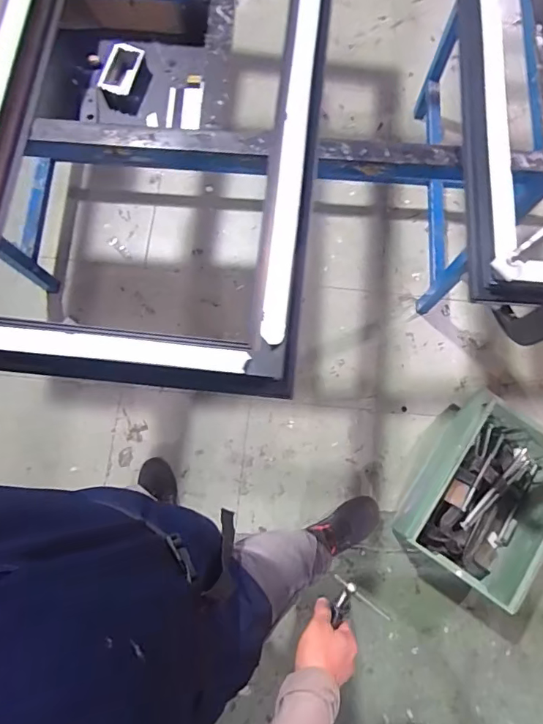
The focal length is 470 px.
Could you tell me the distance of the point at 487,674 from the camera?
1.34 m

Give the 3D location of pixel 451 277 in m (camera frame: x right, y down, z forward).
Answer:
(0.508, -0.238, 1.297)

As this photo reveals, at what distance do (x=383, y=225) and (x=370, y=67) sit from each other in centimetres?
63.1

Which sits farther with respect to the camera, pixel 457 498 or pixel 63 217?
pixel 63 217

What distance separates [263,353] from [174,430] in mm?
892

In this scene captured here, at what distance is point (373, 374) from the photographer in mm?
1529

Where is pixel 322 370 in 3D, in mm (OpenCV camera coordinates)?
(167, 24, 1523)

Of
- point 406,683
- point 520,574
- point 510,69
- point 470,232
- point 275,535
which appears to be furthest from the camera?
point 510,69

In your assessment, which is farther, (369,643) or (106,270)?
(106,270)

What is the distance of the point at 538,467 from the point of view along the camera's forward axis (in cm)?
139.0

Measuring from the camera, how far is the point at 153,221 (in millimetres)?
1637

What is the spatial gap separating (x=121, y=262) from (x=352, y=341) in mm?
804

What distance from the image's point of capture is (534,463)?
140.0 centimetres

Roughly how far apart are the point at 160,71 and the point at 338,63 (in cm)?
105.0

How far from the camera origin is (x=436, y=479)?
128.2 cm

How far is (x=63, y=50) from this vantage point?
0.93 m

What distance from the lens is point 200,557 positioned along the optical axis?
0.54 m

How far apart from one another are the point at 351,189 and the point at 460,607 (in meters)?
1.36

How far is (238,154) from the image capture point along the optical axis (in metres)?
0.79

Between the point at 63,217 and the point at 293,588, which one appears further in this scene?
the point at 63,217

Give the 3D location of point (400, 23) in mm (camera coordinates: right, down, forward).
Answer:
(496, -1297, 1736)

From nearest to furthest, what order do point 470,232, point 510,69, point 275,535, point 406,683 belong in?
point 470,232 < point 275,535 < point 406,683 < point 510,69

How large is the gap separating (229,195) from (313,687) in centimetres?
146.1
